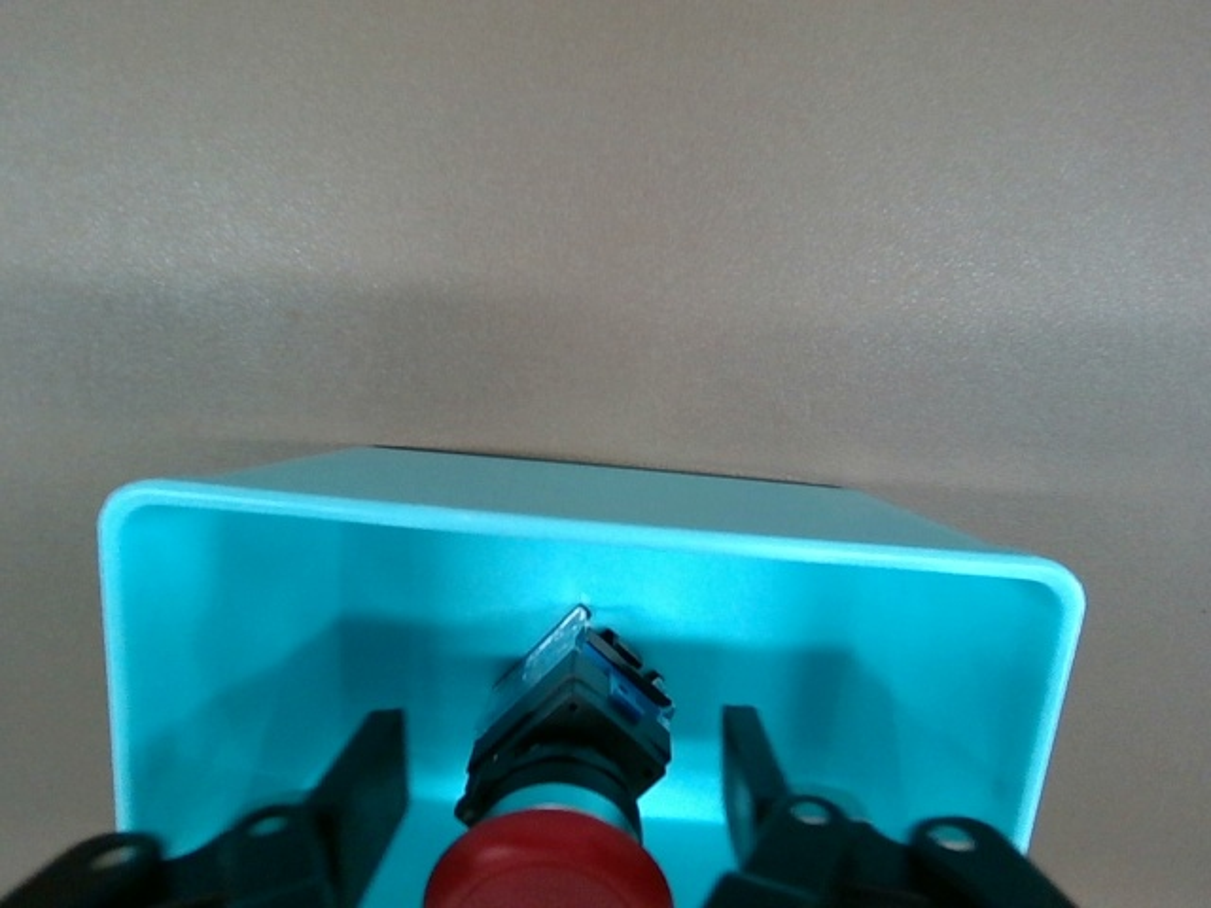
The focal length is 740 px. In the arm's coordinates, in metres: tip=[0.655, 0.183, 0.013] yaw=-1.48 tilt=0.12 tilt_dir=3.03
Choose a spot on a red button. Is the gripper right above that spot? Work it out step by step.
Red button: at (551, 867)
Where the gripper would land: (572, 691)
Offset right in the image: about 0.004 m
Offset up in the image: about 0.018 m (measured in the arm's xy plane; from this camera angle, the point appears below the landing spot)
Image right, in the arm's axes = (cos(yaw), sin(yaw)) = (cos(-1.48), sin(-1.48)) = (0.091, -0.996)
Image up, in the arm's axes = (-sin(yaw), cos(yaw)) = (0.996, 0.091)
Move = offset right * image right + offset up * image up = 0.004 * (0.091, -0.996) + 0.018 * (0.996, 0.091) = (0.018, -0.002) m
New position = tip + move = (0.655, 0.183) + (0.018, -0.002) = (0.673, 0.181) m
Length of the move = sqrt(0.018^2 + (-0.002)^2) = 0.018 m
Lined up (within 0.02 m)? 0.018 < 0.02, so yes
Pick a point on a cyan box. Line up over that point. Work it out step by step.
Cyan box: at (570, 521)
Where the gripper would land: (572, 691)
Offset right in the image: about 0.007 m
Offset up in the image: about 0.065 m
Image right, in the arm's axes = (cos(yaw), sin(yaw)) = (cos(-1.48), sin(-1.48)) = (0.091, -0.996)
Image up, in the arm's axes = (-sin(yaw), cos(yaw)) = (0.996, 0.091)
Move = offset right * image right + offset up * image up = 0.007 * (0.091, -0.996) + 0.065 * (0.996, 0.091) = (0.065, -0.001) m
New position = tip + move = (0.655, 0.183) + (0.065, -0.001) = (0.720, 0.182) m
Length of the move = sqrt(0.065^2 + (-0.001)^2) = 0.065 m
Lined up to begin with (within 0.02 m)? 0.065 >= 0.02, so no
